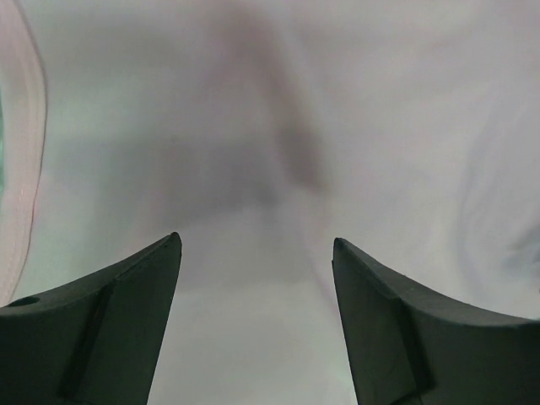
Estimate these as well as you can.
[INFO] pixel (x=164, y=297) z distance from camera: 12.8 cm.
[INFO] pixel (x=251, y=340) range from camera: 24.0 cm.
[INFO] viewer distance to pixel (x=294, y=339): 25.7 cm.
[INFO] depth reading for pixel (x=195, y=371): 23.0 cm.
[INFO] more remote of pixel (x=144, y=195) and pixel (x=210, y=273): Pixel (x=210, y=273).
